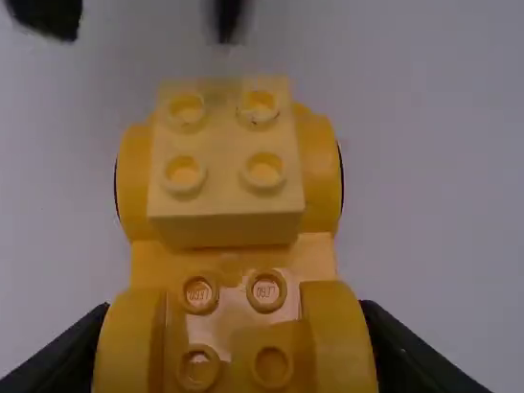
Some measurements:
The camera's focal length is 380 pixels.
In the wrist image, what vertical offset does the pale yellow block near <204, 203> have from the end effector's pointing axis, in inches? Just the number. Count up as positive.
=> 1.5
